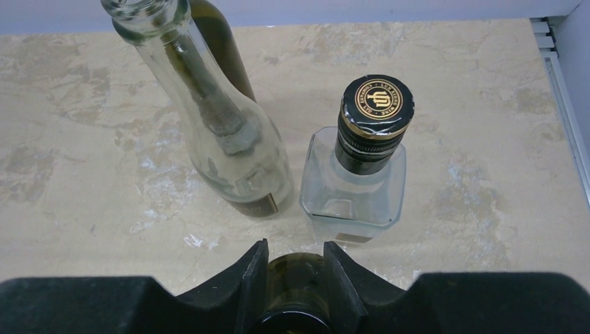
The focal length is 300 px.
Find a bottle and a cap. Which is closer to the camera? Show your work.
Bottle: pixel (353, 182), depth ≈ 16.7 cm
Cap: pixel (376, 115), depth ≈ 11.4 cm
Depths: 11.4 < 16.7
Answer: cap
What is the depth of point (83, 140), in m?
0.439
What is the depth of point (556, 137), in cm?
40.0
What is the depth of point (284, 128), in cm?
42.7
